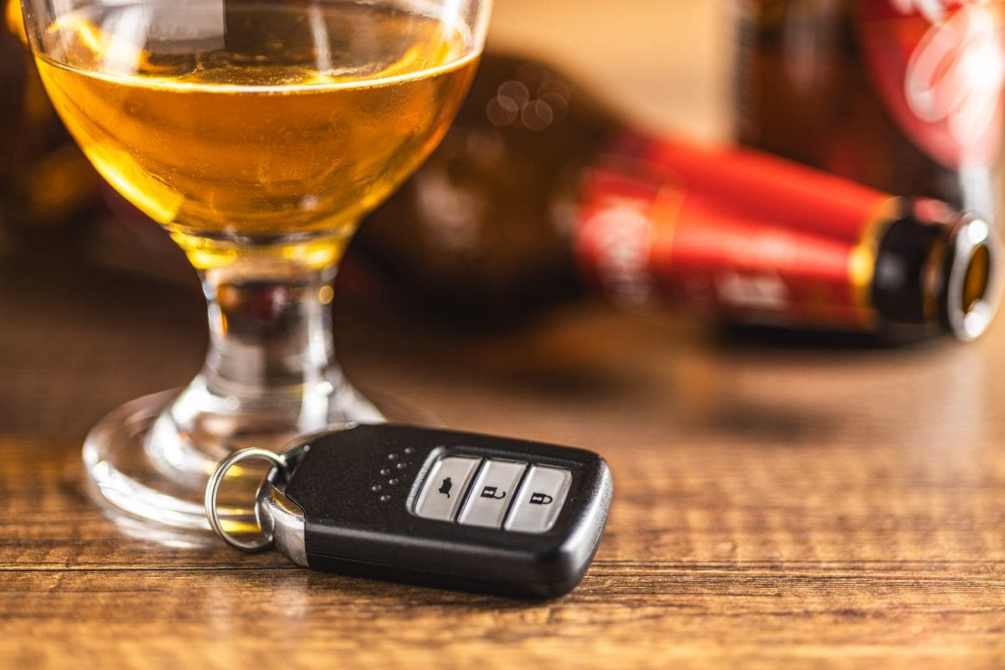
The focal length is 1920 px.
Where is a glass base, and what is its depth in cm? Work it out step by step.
Position in the image: (186, 462)
Edge pixels: (90, 477), (433, 417)
Apparent size = √((433 - 90)² + (477 - 417)²) = 348 px
Physical size ≈ 7.4 cm
Depth = focal length × physical size / apparent size = 1920 × 7.4 / 348 = 40.8 cm
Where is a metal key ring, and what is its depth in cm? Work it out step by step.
Position in the image: (216, 488)
Edge pixels: (227, 543), (244, 449)
Apparent size = √((244 - 227)² + (543 - 449)²) = 96 px
Physical size ≈ 1.9 cm
Depth = focal length × physical size / apparent size = 1920 × 1.9 / 96 = 38.0 cm
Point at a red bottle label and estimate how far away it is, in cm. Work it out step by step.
Position in the image: (729, 235)
Edge pixels: (582, 211), (874, 256)
Apparent size = √((874 - 582)² + (256 - 211)²) = 295 px
Physical size ≈ 7.3 cm
Depth = focal length × physical size / apparent size = 1920 × 7.3 / 295 = 47.5 cm
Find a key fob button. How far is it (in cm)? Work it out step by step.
Position in the image: (538, 499)
Edge pixels: (518, 530), (561, 468)
Apparent size = √((561 - 518)² + (530 - 468)²) = 75 px
Physical size ≈ 1.4 cm
Depth = focal length × physical size / apparent size = 1920 × 1.4 / 75 = 35.8 cm
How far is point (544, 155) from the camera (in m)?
0.505
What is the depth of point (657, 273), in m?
0.479
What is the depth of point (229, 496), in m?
0.379
